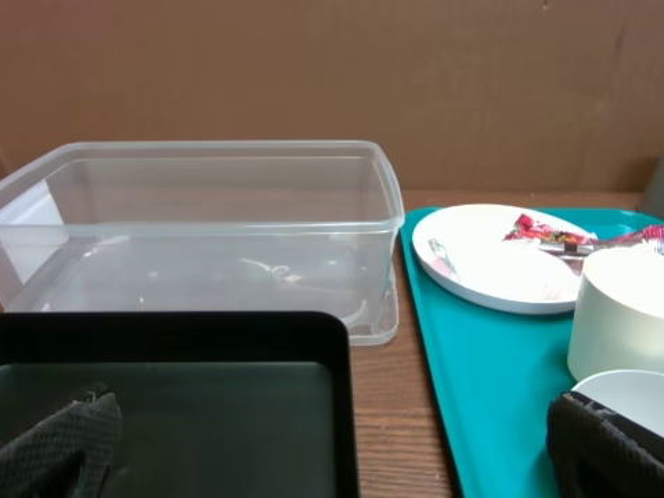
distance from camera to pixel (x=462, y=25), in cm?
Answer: From the lens, pixel (x=462, y=25) is about 52cm away.
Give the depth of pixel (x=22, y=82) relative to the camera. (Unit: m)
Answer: Along the camera's viewing axis, pixel (x=22, y=82) is 0.56m out.
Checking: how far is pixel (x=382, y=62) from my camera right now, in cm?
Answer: Measured from the camera, pixel (x=382, y=62) is 54cm away.
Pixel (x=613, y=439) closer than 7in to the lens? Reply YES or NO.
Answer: YES
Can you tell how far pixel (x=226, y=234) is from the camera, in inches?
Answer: Seen from the camera, pixel (x=226, y=234) lies at a depth of 12in.
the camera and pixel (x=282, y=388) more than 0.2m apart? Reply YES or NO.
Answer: YES
